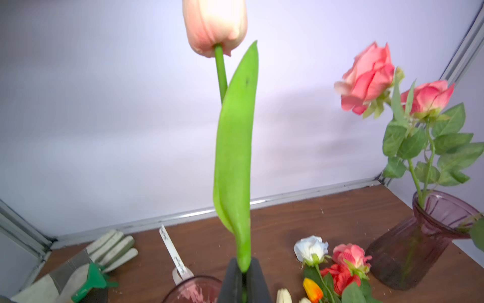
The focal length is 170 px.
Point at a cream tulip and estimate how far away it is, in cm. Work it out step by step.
Location: (215, 19)
Edge pixels: (186, 28), (246, 28)
Size in pixels = 246 - 186 = 60 px
Physical size ≈ 2.8 cm
Distance from the camera = focal length * physical size / size in pixels = 170 * 2.8 / 60 = 7.9 cm
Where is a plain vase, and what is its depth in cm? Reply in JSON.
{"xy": [405, 251], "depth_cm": 34.6}
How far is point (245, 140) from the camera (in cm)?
7.9
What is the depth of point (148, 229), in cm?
52.7
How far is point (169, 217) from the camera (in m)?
0.552
